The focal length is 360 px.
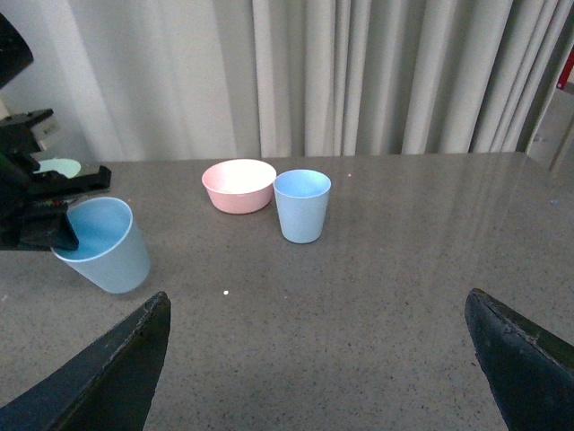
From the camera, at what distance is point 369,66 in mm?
645

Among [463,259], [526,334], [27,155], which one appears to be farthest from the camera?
[463,259]

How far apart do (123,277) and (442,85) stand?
2.081 feet

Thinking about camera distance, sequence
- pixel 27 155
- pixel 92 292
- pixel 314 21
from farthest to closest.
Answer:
pixel 314 21, pixel 92 292, pixel 27 155

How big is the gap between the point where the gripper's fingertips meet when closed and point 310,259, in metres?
0.372

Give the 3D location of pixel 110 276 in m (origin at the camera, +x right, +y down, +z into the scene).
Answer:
(-0.181, 0.058, 0.364)

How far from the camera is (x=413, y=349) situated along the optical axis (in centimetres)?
35.2

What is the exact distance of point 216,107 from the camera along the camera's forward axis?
0.680m

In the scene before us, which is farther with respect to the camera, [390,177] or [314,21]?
[390,177]

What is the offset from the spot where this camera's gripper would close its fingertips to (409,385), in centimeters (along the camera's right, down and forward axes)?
(10.3, 12.8, 22.1)

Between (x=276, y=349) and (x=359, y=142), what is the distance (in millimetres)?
509

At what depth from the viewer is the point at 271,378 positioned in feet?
1.082

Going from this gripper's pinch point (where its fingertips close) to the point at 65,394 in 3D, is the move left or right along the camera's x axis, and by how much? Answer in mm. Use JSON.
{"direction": "left", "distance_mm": 47}

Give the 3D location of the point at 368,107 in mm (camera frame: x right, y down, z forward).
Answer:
(158, -220, 698)

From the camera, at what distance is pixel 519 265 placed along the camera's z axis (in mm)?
454

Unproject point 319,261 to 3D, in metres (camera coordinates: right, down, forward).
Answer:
(0.042, 0.055, 0.465)

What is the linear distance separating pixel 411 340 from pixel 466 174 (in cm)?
42.3

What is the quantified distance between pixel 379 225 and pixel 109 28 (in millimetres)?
560

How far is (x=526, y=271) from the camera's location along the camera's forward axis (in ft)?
1.456

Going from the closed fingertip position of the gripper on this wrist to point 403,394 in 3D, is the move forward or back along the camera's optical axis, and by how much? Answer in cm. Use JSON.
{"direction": "forward", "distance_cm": 21.4}

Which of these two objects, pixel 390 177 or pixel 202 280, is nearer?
pixel 202 280

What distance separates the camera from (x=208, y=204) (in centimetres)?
58.8

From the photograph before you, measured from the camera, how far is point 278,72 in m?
0.633

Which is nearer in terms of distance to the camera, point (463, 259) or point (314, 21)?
point (463, 259)

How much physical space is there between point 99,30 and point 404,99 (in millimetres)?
568

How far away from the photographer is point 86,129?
71.5 centimetres

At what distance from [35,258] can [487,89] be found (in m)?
0.800
